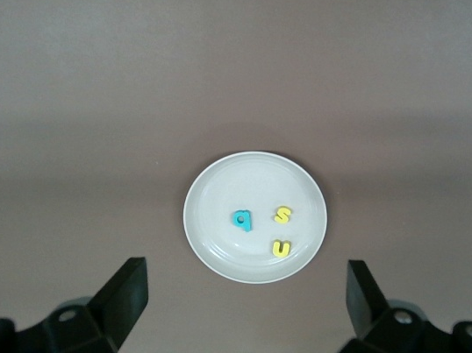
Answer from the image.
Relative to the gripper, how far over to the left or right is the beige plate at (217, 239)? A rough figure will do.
3 in left.
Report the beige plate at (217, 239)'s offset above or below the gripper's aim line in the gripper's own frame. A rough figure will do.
5 in down.
